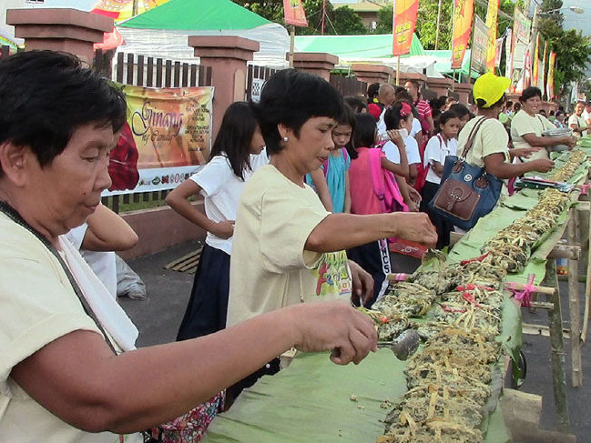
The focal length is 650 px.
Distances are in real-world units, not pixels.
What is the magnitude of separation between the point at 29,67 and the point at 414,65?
734 inches

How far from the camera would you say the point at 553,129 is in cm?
769

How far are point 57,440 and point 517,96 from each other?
2471 centimetres

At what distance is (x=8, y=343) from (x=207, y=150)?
681cm

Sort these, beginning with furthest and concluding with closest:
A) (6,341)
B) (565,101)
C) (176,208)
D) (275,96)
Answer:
(565,101), (176,208), (275,96), (6,341)

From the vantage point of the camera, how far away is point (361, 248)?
500 centimetres

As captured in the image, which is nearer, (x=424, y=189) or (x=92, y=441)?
(x=92, y=441)

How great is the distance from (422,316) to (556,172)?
5.32 m

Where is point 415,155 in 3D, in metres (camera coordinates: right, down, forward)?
(1.30, -0.72, 6.97)

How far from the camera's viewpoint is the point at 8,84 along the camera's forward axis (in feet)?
3.55

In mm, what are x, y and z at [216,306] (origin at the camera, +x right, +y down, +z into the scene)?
(-411, 440, 3379)

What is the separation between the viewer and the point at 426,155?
746cm

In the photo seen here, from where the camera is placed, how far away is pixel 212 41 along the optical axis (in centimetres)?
764

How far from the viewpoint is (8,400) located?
1.03 meters

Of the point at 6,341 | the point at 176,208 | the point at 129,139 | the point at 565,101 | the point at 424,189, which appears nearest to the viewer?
the point at 6,341

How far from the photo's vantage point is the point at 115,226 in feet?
6.63

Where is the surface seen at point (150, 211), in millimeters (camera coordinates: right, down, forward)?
(-1527, -106, 6879)

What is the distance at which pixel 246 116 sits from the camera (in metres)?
3.72

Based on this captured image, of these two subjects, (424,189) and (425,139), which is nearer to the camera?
(424,189)

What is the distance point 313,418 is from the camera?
6.09 feet

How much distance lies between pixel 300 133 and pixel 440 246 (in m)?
4.96

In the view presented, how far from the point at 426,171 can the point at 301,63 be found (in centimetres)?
319

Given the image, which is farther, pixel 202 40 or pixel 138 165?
pixel 202 40
